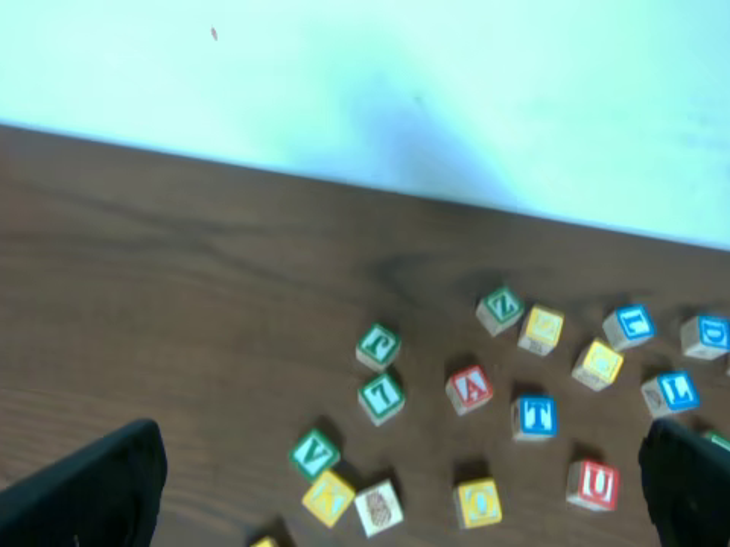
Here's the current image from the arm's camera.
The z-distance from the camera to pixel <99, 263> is 20.1 inches.
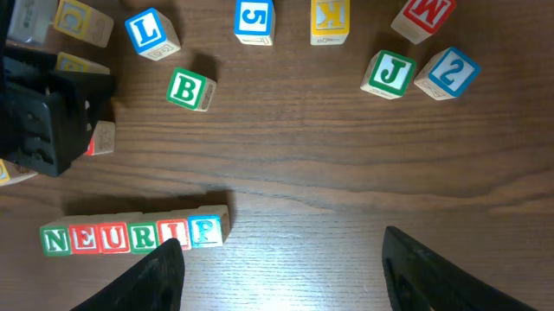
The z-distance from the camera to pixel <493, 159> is 9.9 inches.
